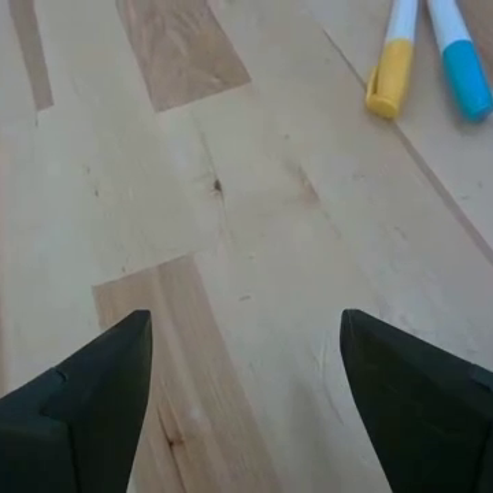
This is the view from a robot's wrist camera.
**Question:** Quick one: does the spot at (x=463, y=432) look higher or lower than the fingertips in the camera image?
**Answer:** lower

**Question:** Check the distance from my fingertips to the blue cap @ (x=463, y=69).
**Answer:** roughly 5.8 in

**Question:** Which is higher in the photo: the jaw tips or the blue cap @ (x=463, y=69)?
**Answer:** the blue cap @ (x=463, y=69)

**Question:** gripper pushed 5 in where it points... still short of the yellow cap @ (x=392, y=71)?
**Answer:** no

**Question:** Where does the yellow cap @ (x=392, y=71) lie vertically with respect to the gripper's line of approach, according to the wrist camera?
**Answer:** 2.4 in up

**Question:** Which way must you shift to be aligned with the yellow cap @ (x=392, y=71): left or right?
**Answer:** right

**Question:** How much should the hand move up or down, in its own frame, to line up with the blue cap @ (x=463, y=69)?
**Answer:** 2.4 in up

